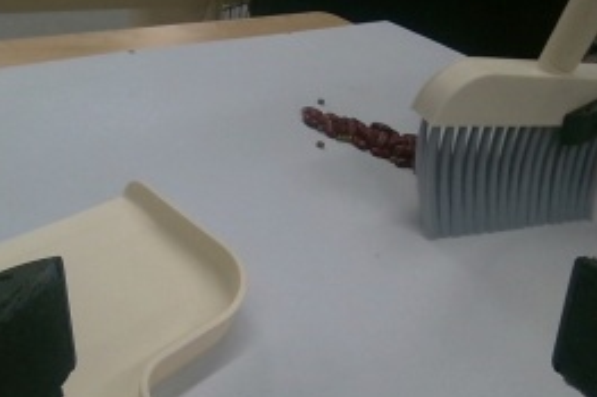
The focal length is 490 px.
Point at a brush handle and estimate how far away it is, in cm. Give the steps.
Location: (577, 39)
Edges: (558, 19), (594, 39)
Span in the image = sqrt((594 - 558)**2 + (39 - 19)**2) = 41 px
Real span ~ 2.1 cm
Depth = focal length * real span / span in the image = 490 * 2.1 / 41 = 25.1 cm
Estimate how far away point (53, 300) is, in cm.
8.3
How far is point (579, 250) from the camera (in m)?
0.308
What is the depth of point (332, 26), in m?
0.644
